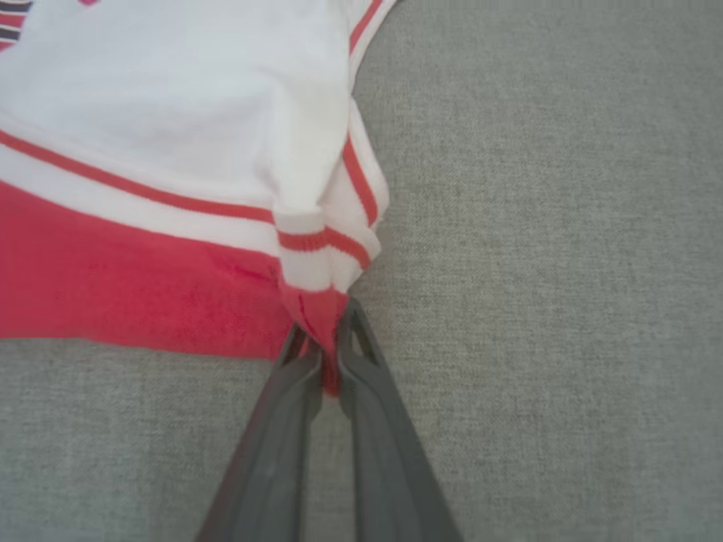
What's the camera's distance to the spot at (408, 28) in mm? Digits only.

154

In the actual world, the spot at (6, 384) is how far from the spot at (370, 31) in mm? Digits only.

174

Say which is more distant from the camera: the spot at (486, 274) or the spot at (467, 20).

spot at (467, 20)

Along the viewing direction, how far away is the spot at (370, 31) in mm? Digits only.

149

distance camera the spot at (403, 167)
I need it in mm. Digits only.

129

